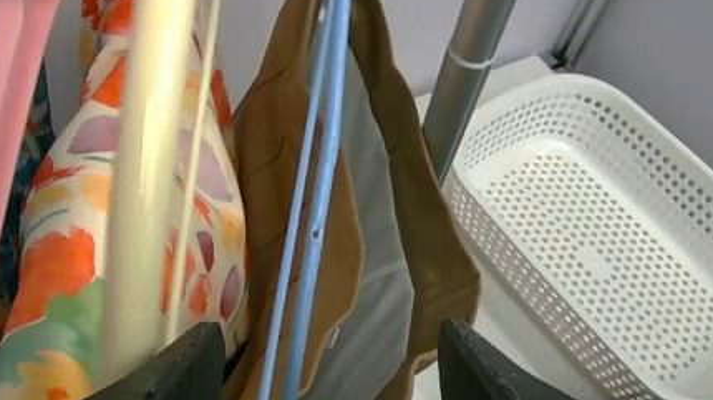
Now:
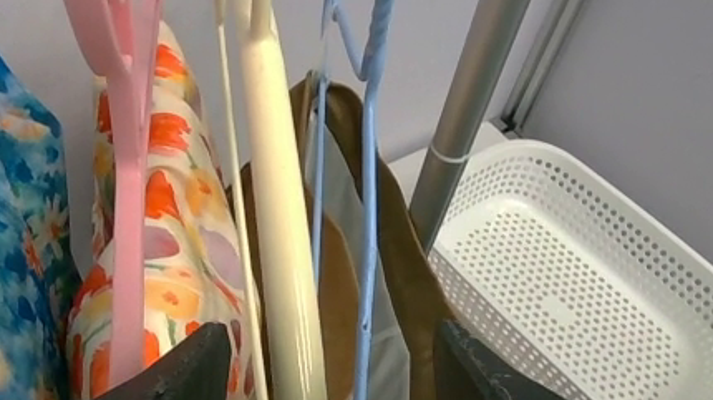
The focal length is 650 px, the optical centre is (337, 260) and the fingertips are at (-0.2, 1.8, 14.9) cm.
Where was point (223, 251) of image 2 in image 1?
[201, 156]
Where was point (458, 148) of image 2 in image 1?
[479, 51]
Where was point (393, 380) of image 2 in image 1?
[393, 320]
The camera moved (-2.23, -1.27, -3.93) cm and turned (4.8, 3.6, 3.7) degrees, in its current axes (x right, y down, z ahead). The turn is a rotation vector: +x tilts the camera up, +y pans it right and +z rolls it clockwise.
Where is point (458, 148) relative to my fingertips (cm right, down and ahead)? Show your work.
In image 1: (479, 51)
Lens distortion: small
Without the rotation = (479, 51) rotated by (-4.8, -3.6, -3.7) degrees = (422, 104)
Parallax in y = 104 - 148 = -44 px
Pixels from centre = 104 - 260 = -156 px
Depth = (focal length × move down - pixels from centre × move ahead) / parallax = (650 × (-1.27) - (-156) × (-3.93)) / (-44) = (-825.5 - 613.08) / (-44) = -1438.58 / (-44) = 32.7 cm
Right of the camera = (x - centre x) × depth / focal length = (458 - 337) × 32.7 / 650 = 6.1 cm
Down from the camera = (y - centre y) × depth / focal length = (148 - 260) × 32.7 / 650 = -5.6 cm
From the fingertips = (right, down, depth) - fingertips = (6.1, -5.6, 32.7) - (-0.2, 1.8, 14.9) = (6.3, -7.4, 17.8) cm
If I closed now, would that point be between the fingertips? no
